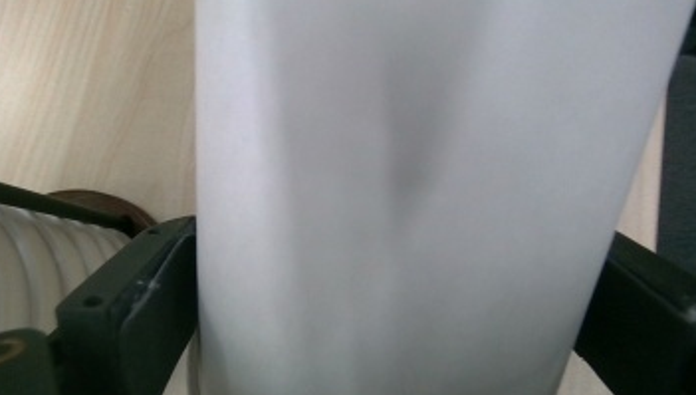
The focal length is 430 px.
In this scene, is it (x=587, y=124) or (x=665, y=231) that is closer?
(x=587, y=124)

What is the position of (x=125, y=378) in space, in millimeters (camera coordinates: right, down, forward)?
(-32, 26, 60)

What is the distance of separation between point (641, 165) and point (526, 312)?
0.185 metres

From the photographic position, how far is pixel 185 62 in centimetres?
22.8

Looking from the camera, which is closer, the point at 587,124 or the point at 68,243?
the point at 587,124

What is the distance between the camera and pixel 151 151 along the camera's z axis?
0.720 feet

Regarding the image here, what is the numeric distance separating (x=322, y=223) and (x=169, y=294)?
38 mm

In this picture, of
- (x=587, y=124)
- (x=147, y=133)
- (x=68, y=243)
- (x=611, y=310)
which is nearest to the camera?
(x=587, y=124)

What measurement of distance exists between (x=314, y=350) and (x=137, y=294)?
3.1 cm

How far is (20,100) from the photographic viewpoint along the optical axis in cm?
22.8

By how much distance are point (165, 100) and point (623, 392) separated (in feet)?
0.738

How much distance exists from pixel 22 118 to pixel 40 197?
0.382ft

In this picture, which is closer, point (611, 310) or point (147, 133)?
point (611, 310)

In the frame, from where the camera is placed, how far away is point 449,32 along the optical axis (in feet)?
0.141

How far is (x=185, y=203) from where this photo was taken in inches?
8.41

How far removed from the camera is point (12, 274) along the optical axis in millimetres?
121

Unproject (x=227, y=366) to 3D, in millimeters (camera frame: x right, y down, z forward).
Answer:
(-18, 25, 62)

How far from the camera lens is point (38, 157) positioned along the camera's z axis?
0.726 feet

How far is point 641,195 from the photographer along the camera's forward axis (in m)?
0.199

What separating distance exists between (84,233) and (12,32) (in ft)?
0.506

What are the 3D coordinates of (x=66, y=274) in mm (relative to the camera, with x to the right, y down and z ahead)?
(-96, 26, 141)

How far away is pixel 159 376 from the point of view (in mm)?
69

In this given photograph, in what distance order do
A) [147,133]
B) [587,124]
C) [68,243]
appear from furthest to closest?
[147,133] > [68,243] > [587,124]
